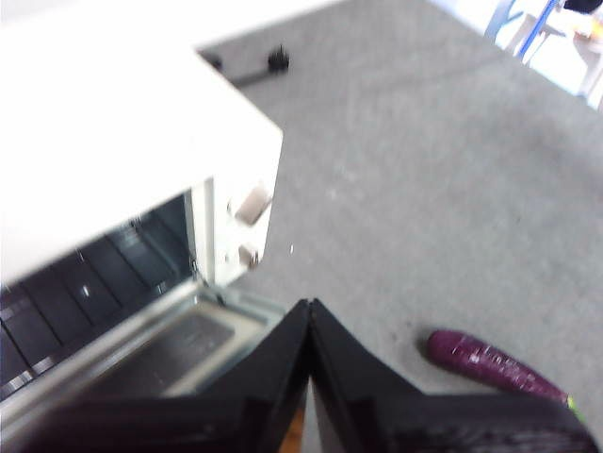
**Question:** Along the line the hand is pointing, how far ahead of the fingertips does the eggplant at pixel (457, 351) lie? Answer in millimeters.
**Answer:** The eggplant at pixel (457, 351) is 269 millimeters ahead.

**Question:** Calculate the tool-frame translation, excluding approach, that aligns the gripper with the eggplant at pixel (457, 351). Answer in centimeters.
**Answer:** Move 15.3 centimeters to the right and 20.7 centimeters down.

